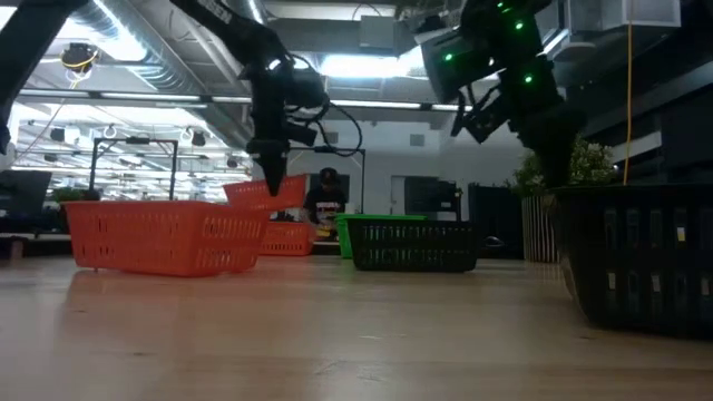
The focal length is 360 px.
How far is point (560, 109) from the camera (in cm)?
35.6
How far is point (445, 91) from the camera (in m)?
0.43
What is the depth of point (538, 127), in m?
0.36
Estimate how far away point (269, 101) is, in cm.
61.0
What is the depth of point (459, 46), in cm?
40.8
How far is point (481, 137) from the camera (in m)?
0.45
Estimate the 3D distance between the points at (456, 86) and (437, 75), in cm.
3.1
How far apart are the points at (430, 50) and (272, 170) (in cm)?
34.7
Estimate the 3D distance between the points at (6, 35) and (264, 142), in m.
0.31
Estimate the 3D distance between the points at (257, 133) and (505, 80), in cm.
39.8
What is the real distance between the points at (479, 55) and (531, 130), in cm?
10.8
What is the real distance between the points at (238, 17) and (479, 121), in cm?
42.2
